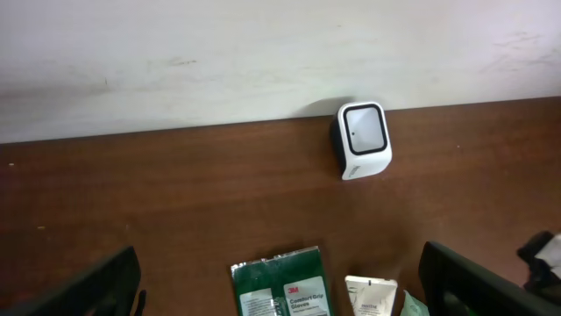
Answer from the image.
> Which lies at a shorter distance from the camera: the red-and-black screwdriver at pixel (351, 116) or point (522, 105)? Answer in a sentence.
This image doesn't seem to have a red-and-black screwdriver in it.
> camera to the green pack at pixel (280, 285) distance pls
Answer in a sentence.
As far as I can tell, the green pack at pixel (280, 285) is 43.6 cm from the camera.
